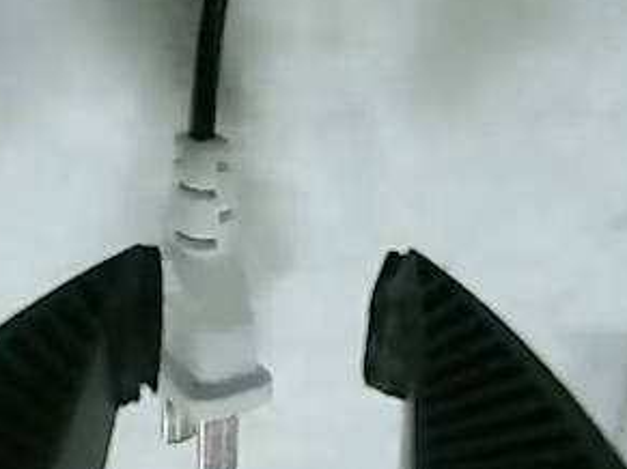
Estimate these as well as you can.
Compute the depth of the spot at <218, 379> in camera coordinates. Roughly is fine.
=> About 5 inches
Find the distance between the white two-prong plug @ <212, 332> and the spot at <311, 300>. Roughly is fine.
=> About 1 inch
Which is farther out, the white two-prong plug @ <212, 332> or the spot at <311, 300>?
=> The spot at <311, 300>
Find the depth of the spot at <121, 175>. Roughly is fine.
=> About 6 inches
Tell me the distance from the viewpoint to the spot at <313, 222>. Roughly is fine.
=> About 6 inches
